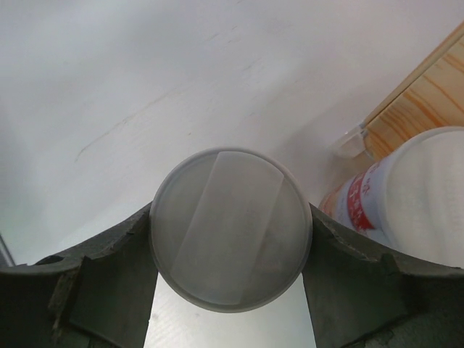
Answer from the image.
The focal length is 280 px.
Is the white lid seen at (x=230, y=220)'s width bigger than 0.036 m? True or false?
Answer:
true
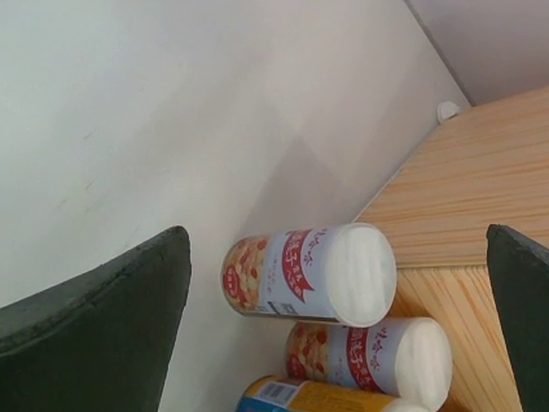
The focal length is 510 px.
Is the white-lidded can seen at (x=324, y=274)'s width bigger than 0.1 m? True or false?
Answer:
false
